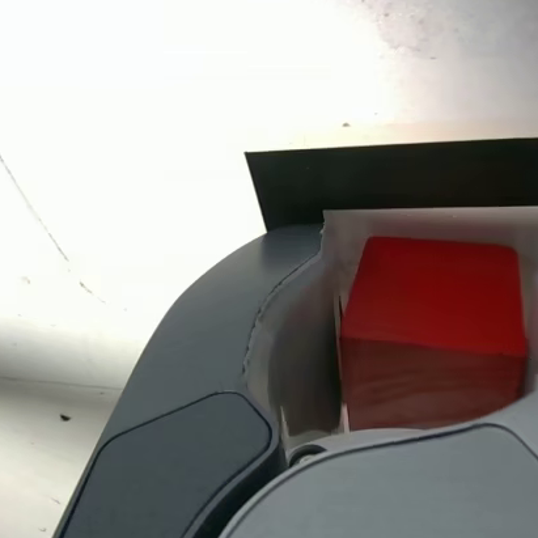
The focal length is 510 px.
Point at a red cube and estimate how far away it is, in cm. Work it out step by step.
Position in the image: (431, 330)
Edges: (340, 333), (522, 330)
Size in pixels = √((522 − 340)² + (333 − 330)²) = 182 px
True size ≈ 3.9 cm
Distance from the camera = focal length × true size / size in pixels = 510 × 3.9 / 182 = 10.9 cm
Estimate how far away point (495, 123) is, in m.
0.12
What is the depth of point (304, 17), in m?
0.11
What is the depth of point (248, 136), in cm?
13.0
